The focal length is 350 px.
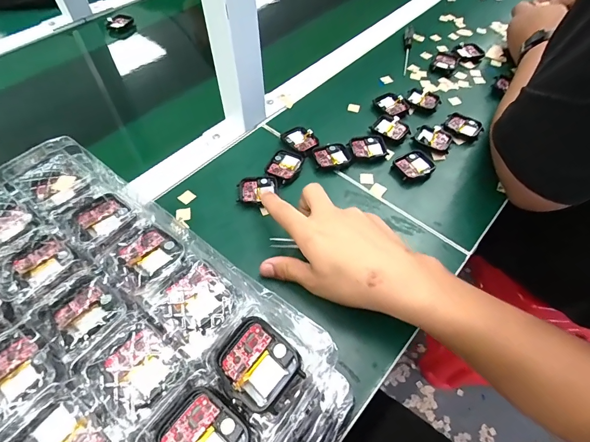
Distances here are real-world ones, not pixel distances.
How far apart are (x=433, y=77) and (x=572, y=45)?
26.3 centimetres

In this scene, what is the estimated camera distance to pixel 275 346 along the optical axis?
19.2 centimetres

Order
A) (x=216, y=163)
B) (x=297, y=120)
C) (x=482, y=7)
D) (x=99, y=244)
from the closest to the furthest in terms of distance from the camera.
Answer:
1. (x=99, y=244)
2. (x=216, y=163)
3. (x=297, y=120)
4. (x=482, y=7)

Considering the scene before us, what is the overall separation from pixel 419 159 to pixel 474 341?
22.7 centimetres

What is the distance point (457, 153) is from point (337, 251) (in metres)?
0.26

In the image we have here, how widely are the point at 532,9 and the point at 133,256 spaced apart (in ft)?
1.92

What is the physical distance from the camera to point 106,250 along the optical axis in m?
0.24

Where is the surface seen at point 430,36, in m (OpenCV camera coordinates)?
(0.231, -0.316, 0.601)

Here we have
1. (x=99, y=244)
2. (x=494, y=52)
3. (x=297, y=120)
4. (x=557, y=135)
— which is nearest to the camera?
(x=99, y=244)

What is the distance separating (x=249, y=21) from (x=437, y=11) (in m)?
0.45

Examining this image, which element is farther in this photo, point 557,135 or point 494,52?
point 494,52

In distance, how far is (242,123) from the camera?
449 millimetres

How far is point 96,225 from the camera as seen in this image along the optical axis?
0.27m

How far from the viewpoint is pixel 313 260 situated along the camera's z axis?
298 millimetres

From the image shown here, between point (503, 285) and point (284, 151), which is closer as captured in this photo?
point (284, 151)

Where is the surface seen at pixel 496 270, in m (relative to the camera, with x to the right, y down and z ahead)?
(0.385, 0.095, 0.670)

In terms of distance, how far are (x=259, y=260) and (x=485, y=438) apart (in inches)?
35.63

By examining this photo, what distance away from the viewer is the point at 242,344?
7.90 inches

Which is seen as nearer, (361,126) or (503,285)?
(361,126)

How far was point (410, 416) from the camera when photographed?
0.51m

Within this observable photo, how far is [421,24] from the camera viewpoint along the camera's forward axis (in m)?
0.61

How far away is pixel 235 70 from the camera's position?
391mm

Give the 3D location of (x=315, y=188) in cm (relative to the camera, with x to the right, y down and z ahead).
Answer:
(2.0, -3.3, 34.7)
